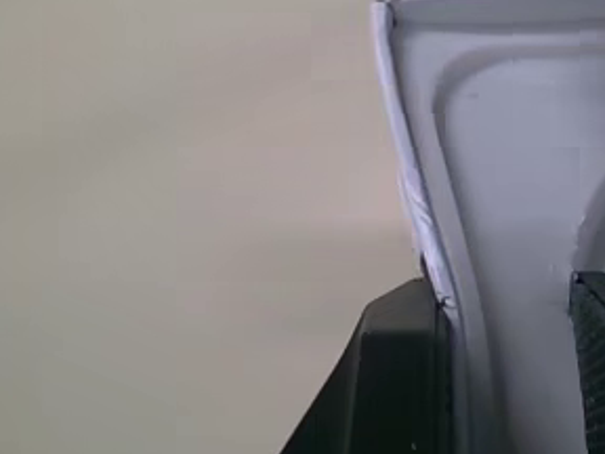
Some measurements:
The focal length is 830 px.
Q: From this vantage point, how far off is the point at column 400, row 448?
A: roughly 6.5 cm
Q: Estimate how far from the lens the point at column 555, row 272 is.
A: roughly 10.0 cm
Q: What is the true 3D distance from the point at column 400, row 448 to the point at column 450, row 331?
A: roughly 1.8 cm
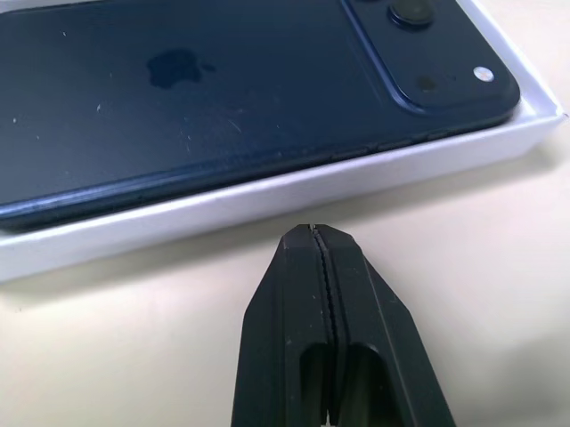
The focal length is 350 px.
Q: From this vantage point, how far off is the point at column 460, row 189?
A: roughly 12.0 cm
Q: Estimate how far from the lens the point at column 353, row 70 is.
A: roughly 11.1 cm
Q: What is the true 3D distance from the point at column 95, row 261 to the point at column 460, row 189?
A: roughly 11.9 cm
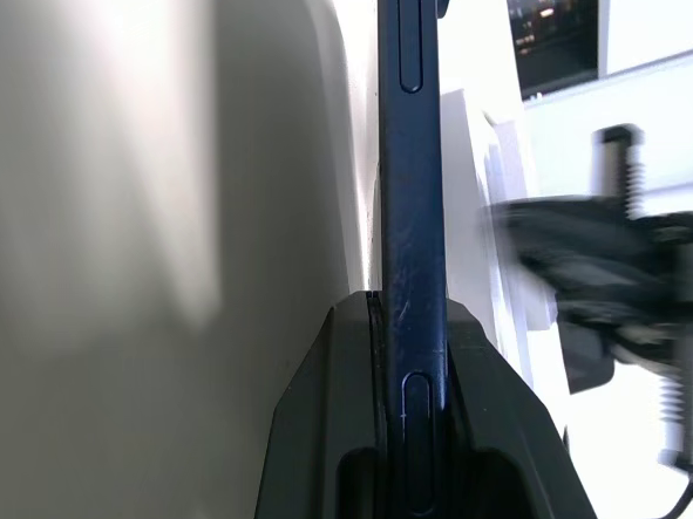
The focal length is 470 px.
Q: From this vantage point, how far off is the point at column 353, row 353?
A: roughly 7.0 cm
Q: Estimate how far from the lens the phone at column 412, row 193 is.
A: roughly 7.0 cm
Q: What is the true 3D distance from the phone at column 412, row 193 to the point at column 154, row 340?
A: roughly 5.2 cm
